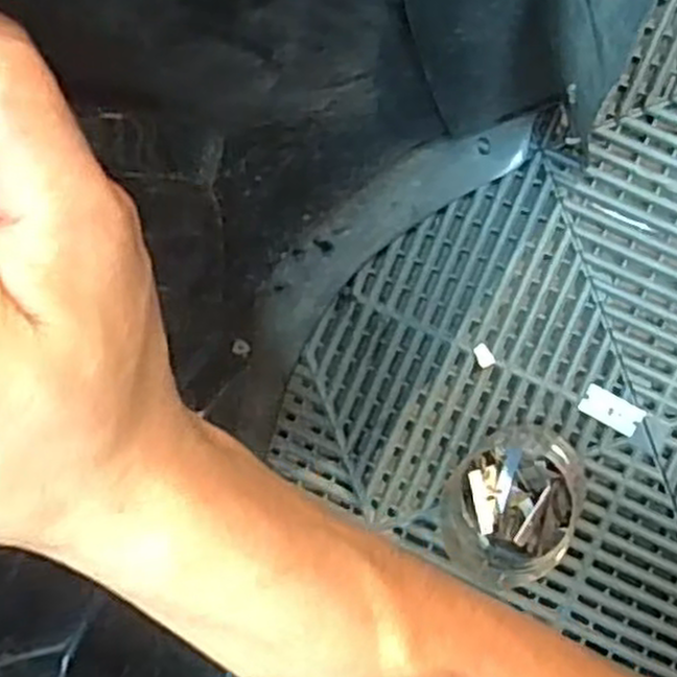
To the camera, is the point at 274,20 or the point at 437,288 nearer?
the point at 274,20

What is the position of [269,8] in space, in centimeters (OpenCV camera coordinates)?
(-2.2, -11.9, 29.8)

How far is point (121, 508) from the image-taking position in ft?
0.698

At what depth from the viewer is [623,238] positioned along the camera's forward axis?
1.603 feet

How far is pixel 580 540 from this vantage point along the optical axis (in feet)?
1.667

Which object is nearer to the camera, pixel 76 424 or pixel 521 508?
pixel 76 424

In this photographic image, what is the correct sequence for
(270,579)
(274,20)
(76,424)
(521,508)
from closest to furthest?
(76,424) → (270,579) → (274,20) → (521,508)

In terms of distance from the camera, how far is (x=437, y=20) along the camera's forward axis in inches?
13.85

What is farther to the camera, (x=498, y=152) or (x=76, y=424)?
(x=498, y=152)

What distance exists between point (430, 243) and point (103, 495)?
1.176 feet

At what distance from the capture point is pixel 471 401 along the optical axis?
1.743 feet

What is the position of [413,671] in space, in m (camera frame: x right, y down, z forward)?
(0.023, 0.095, 0.234)

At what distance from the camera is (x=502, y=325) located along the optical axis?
1.708 feet

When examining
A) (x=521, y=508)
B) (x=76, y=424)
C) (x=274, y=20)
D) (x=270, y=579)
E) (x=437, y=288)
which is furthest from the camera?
(x=437, y=288)

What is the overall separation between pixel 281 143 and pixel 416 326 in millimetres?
159

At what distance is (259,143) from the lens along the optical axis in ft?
1.436

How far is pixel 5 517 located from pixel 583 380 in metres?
0.378

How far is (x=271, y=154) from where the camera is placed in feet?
1.472

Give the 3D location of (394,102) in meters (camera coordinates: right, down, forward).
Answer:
(0.033, -0.129, 0.437)

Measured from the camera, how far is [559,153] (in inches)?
19.52

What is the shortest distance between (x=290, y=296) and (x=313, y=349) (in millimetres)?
40

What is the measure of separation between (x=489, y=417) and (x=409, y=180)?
166 millimetres
